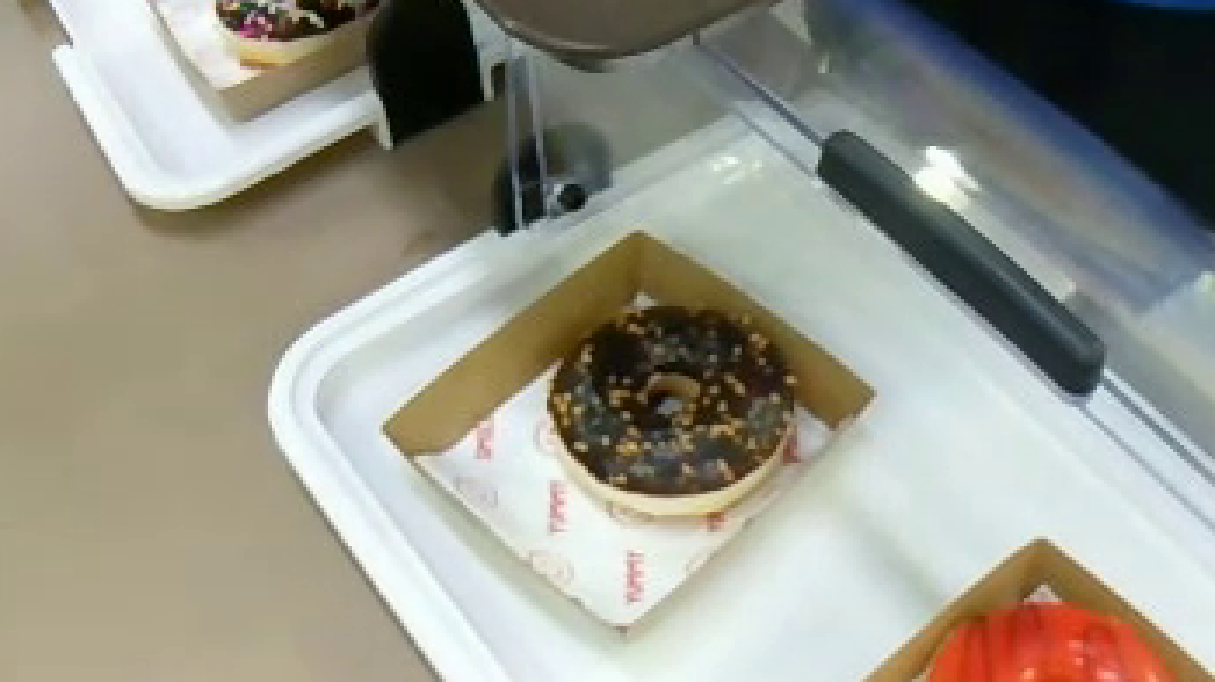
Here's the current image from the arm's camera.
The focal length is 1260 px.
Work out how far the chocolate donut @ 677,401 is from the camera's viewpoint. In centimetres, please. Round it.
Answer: It's roughly 48 centimetres from the lens.
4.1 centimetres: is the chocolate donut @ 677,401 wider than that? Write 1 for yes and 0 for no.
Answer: 1
